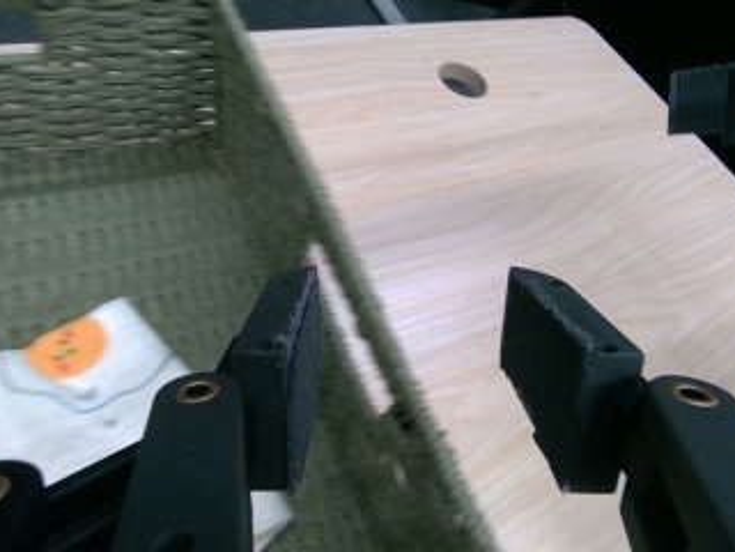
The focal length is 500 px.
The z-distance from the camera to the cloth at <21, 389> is 22.0 cm.
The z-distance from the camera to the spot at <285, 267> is 26.6 cm.
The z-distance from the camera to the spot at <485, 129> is 44.1 cm.
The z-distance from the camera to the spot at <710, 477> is 5.2 cm.
